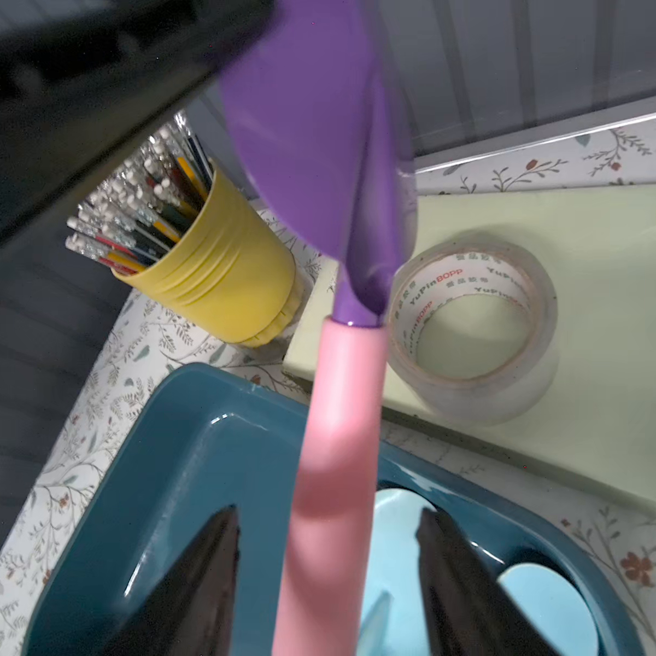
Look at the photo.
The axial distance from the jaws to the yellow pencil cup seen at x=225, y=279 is 8.1in.
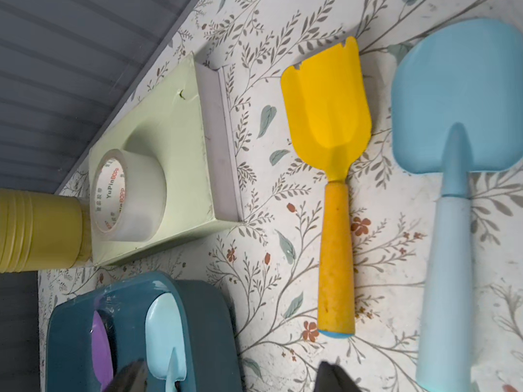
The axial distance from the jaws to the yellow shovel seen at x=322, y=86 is 8.3in.
